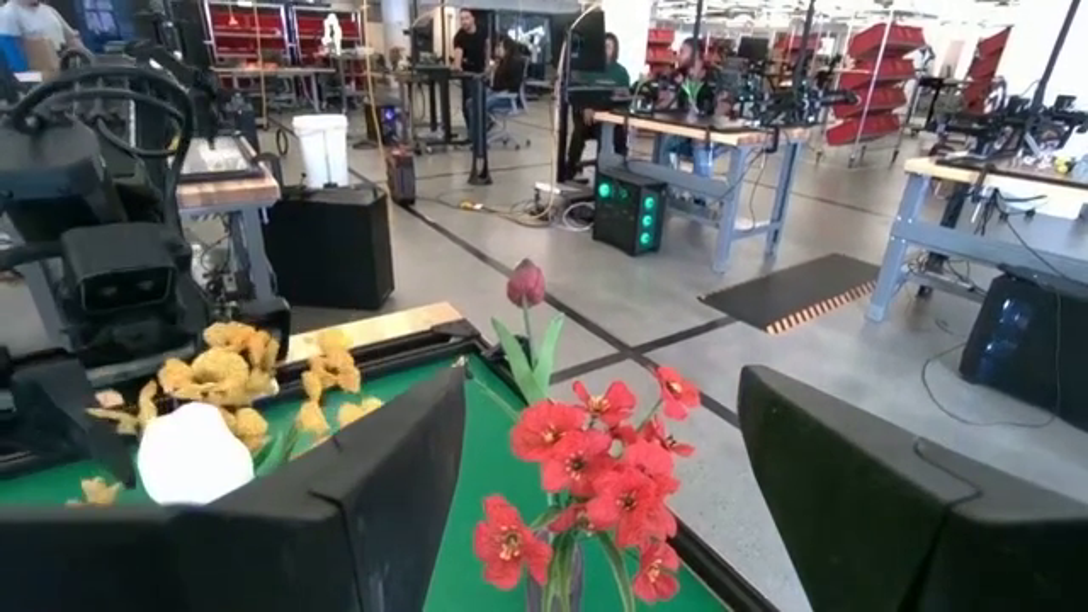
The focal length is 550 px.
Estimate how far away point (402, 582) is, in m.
0.075
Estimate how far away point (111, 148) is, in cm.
36.3
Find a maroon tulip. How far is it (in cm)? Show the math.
Location: (527, 279)
Edge pixels: (512, 301), (542, 271)
Apparent size = √((542 − 512)² + (301 − 271)²) = 42 px
Physical size ≈ 3.9 cm
Distance = focal length × physical size / apparent size = 550 × 3.9 / 42 = 51.1 cm
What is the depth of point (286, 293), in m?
2.905
